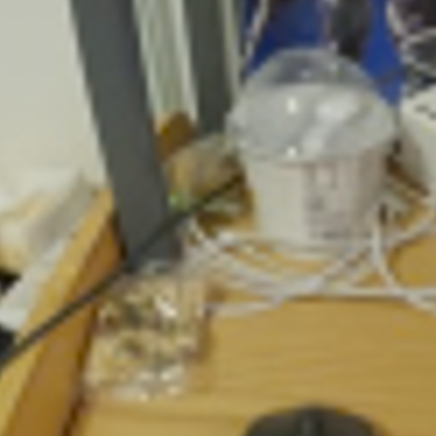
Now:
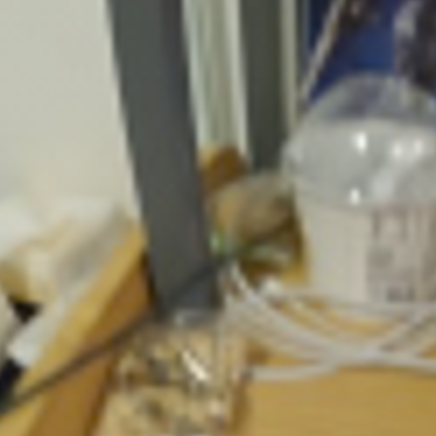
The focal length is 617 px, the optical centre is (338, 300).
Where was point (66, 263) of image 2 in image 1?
[38, 231]
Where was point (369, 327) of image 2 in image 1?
[310, 263]
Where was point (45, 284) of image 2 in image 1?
[20, 252]
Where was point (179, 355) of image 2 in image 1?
[150, 299]
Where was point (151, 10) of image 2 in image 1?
[108, 9]
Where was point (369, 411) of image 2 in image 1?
[315, 335]
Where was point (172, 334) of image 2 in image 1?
[142, 282]
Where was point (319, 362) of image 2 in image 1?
[270, 297]
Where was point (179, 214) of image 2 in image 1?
[141, 179]
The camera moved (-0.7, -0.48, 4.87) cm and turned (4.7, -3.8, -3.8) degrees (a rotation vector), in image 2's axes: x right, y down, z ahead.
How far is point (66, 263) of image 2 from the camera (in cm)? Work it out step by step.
In image 1: (38, 231)
Lens distortion: too large to triangulate
Depth ≈ 46.3 cm
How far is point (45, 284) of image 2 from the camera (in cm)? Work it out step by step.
In image 1: (20, 252)
Lens distortion: too large to triangulate
Depth ≈ 46.2 cm
